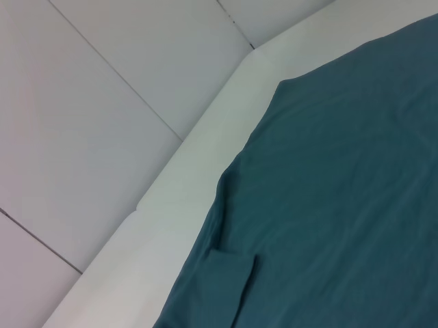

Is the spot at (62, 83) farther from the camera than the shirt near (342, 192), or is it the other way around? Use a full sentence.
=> When the spot at (62, 83) and the shirt near (342, 192) are compared by camera distance, the farther is the spot at (62, 83).
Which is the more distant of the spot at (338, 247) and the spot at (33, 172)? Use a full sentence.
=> Of the spot at (338, 247) and the spot at (33, 172), the camera is farther from the spot at (33, 172).
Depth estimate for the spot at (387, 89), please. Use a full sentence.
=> The picture puts the spot at (387, 89) at a depth of 20.2 in.
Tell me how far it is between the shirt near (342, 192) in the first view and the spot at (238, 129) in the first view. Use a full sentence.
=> The 3D distance between the shirt near (342, 192) in the first view and the spot at (238, 129) in the first view comes to 15.5 in.
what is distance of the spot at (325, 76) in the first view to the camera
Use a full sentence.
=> The spot at (325, 76) in the first view appears at a camera distance of 26.4 in.
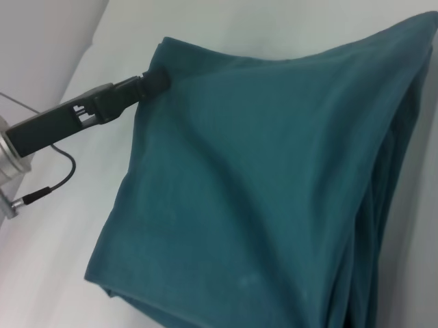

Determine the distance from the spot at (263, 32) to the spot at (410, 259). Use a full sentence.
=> The distance from the spot at (263, 32) to the spot at (410, 259) is 10.5 in.
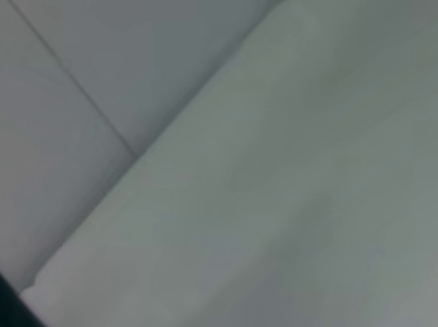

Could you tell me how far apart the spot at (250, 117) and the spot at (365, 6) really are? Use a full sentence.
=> The estimated distance from the spot at (365, 6) to the spot at (250, 117) is 8.0 in.
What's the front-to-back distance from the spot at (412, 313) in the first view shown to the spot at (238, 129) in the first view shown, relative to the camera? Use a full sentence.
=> The spot at (238, 129) in the first view shown is more remote from the camera than the spot at (412, 313) in the first view shown by 20.3 in.
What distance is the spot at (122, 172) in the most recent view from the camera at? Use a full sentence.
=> The depth of the spot at (122, 172) in the most recent view is 42.4 in.
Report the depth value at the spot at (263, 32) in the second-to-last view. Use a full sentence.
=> The spot at (263, 32) in the second-to-last view lies at roughly 16.0 in from the camera.
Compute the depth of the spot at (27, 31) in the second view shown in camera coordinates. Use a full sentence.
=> The distance from the camera to the spot at (27, 31) in the second view shown is 30.0 in.
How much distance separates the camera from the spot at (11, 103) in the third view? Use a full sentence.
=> The spot at (11, 103) in the third view sits 39.0 in from the camera.
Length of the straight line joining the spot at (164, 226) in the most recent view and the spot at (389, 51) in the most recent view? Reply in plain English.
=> Straight-line distance, the spot at (164, 226) in the most recent view to the spot at (389, 51) in the most recent view: 11.0 in.
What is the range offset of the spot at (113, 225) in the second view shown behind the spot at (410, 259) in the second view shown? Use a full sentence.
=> Subtracting the depth of the spot at (410, 259) in the second view shown from that of the spot at (113, 225) in the second view shown gives 5.3 in.
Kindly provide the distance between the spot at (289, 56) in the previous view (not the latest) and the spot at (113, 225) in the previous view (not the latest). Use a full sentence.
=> From the spot at (289, 56) in the previous view (not the latest) to the spot at (113, 225) in the previous view (not the latest) it is 8.2 in.
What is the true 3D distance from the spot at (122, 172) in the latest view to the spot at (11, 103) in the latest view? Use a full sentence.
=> The spot at (122, 172) in the latest view and the spot at (11, 103) in the latest view are 6.5 in apart.
